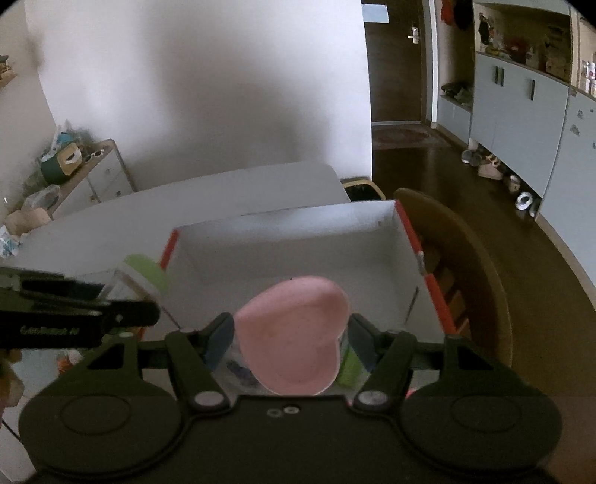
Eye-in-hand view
- I'd like the distance from the camera to the pink heart-shaped case seen at (294, 335). (Unit: cm) Leave out the unit.
= 14.5
- Where along the depth axis is the surface at (251, 123), counting from the camera? (Unit: cm) Leave out the unit.
= 114.7
- What's the range from the camera to the surface at (511, 164)? (Unit: cm) Leave out the unit.
= 145.4
- please estimate depth for the surface at (292, 388)
(Unit: cm) Leave out the unit.
= 12.7
- How far does the surface at (106, 139) lie from the point of view of this shot? (Unit: cm) Leave out the unit.
= 109.8
- Please compute the straight-line distance between the pink heart-shaped case seen at (294, 335) and the surface at (204, 117). (Unit: cm) Leave out the unit.
= 123.5
- Tell me the distance from the viewpoint to the surface at (344, 222). (Unit: cm) Leave out the unit.
= 31.9
- What's the distance to the surface at (204, 117) from the camera position? (Unit: cm) Leave out the unit.
= 110.6
